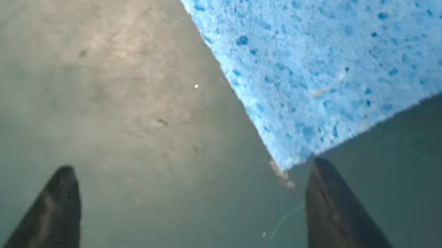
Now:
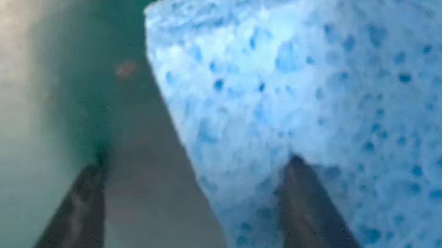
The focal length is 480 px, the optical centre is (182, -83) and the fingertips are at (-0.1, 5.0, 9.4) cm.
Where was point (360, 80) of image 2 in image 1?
out of view
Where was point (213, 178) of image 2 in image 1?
[209, 34]
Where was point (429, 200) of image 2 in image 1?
[346, 33]
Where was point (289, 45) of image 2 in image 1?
out of view
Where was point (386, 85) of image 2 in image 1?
out of view
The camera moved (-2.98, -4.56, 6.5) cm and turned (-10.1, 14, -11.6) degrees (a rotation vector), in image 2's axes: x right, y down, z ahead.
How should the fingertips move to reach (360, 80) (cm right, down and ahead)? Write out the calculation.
Same point in image 1: out of view, so can't triangulate
Estimated depth: about 8.5 cm
Right of the camera: about 3.2 cm
Down from the camera: about 2.7 cm
Offset = (right, down, depth) - fingertips = (3.2, 2.7, 8.5) - (-0.1, 5.0, 9.4) = (3.3, -2.3, -0.9) cm
If I closed now, would that point be between the fingertips? no
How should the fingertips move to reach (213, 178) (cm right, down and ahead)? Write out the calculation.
Same point in image 1: (209, 34)
Lens distortion: small
With the camera's turn undone = (209, 34) rotated by (10.1, -14, 11.6) degrees = (76, -60)
Disparity in y = -60 - 178 = -238 px
Pixels from centre = -60 - (-83) = 23 px
Depth = (focal length * move down - pixels from centre * move ahead) / disparity = (480 * (-4.56) - 23 * 6.5) / (-238) = (-2188.8 - 149.5) / (-238) = -2338.3 / (-238) = 9.8 cm
Right of the camera: about 0.6 cm
Down from the camera: about 5.0 cm
Offset = (right, down, depth) - fingertips = (0.6, 5.0, 9.8) - (-0.1, 5.0, 9.4) = (0.7, 0.0, 0.4) cm
If I closed now, would that point be between the fingertips? yes
